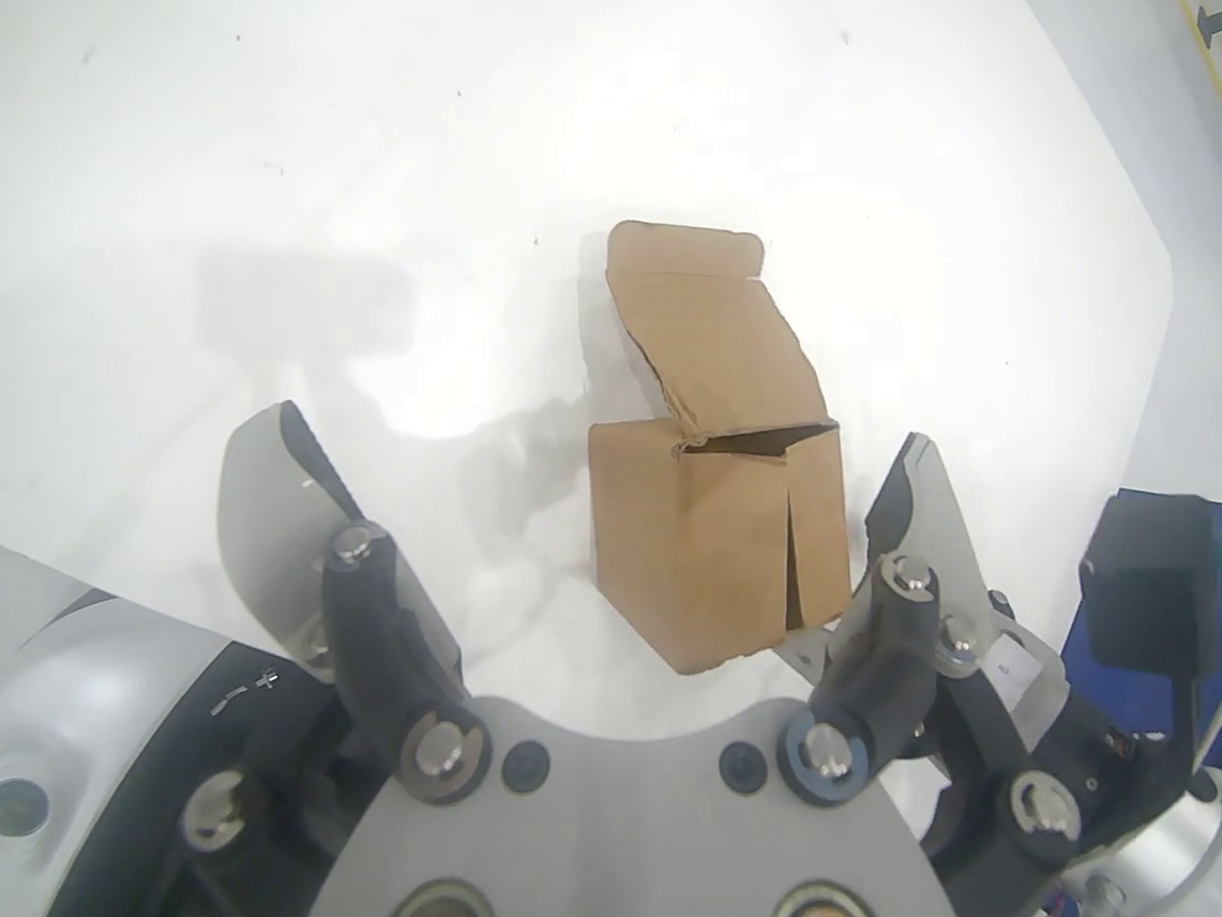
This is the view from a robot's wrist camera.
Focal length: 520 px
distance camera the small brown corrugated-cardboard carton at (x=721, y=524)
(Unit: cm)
18.2 centimetres.

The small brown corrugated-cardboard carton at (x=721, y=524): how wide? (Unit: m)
0.105 metres.

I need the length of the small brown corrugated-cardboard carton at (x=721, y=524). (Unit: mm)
177 millimetres.

